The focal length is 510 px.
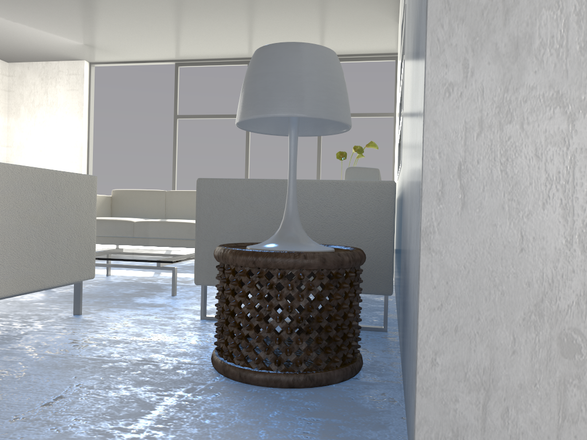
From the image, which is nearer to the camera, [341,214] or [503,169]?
[503,169]

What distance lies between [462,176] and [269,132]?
3.08 feet

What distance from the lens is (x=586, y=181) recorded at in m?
0.79

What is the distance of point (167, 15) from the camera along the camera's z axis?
5322mm

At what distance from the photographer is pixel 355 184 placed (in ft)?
6.42

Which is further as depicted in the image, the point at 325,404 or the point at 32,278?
the point at 32,278

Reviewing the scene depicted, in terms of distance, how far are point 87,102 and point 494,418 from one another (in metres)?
7.30

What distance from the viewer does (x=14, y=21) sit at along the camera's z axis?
5.60 m

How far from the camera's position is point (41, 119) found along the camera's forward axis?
7.12 m

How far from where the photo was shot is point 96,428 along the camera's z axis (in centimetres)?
105

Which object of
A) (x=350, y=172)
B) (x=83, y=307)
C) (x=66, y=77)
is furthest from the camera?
(x=66, y=77)

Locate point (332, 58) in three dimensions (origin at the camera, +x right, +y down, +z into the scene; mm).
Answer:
(111, -456, 1435)

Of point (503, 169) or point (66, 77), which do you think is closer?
point (503, 169)

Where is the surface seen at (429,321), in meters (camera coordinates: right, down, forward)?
(0.22, 0.17, 0.84)

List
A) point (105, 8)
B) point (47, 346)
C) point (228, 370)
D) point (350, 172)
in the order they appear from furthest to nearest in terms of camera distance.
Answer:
point (105, 8) > point (350, 172) > point (47, 346) > point (228, 370)

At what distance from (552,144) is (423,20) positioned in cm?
32

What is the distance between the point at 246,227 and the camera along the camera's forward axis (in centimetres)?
204

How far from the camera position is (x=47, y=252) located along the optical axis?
1.86 m

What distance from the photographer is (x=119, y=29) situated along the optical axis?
5.76 metres

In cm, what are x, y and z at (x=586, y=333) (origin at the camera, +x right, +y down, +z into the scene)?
(46, 18, 80)

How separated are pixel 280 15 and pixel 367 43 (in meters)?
1.28

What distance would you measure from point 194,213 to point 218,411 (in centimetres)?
378

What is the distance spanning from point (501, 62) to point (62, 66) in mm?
7417
